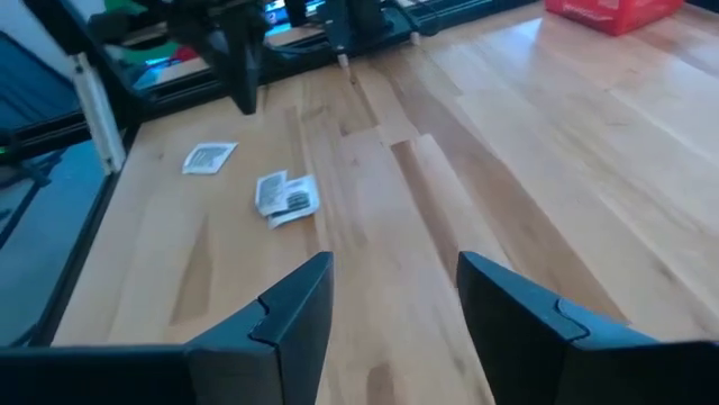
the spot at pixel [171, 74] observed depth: 23.0 inches.
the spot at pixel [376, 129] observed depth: 15.5 inches.
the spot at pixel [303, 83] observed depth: 19.6 inches.
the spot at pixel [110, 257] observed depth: 13.4 inches.
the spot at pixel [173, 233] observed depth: 13.6 inches.
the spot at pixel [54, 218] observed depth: 68.1 inches.
